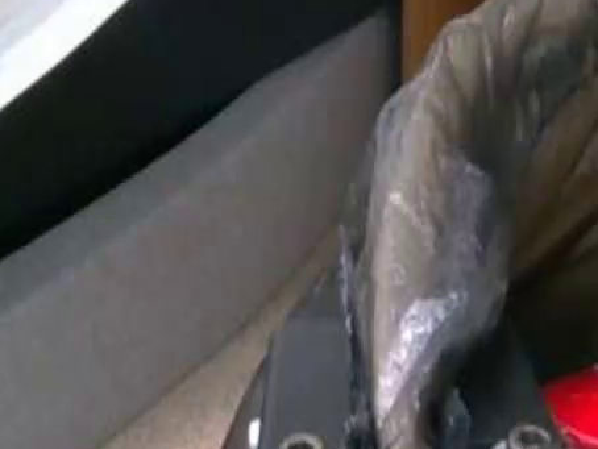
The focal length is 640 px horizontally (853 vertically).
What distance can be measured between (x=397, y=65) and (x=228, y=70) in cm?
26.1

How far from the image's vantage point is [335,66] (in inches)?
30.21

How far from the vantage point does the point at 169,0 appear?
23.33 inches

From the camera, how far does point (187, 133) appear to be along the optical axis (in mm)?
684

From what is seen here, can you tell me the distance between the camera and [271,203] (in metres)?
0.769

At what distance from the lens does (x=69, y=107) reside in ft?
1.864

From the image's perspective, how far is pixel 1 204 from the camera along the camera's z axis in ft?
1.869

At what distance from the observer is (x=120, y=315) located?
685 mm

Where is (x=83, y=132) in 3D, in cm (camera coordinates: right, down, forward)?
(-19.2, -6.1, 59.2)

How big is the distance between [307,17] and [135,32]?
208 mm

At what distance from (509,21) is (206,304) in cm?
62.6

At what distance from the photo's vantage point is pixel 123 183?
653 millimetres

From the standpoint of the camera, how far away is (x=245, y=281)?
2.561 feet

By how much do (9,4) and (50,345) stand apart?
11.33 inches

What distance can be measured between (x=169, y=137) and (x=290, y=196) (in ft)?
0.578

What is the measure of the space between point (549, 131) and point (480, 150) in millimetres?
33

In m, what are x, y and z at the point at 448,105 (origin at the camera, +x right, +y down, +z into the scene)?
(0.033, -0.019, 0.142)

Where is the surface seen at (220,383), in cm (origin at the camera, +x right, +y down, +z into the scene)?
(-8.8, 13.6, 72.8)
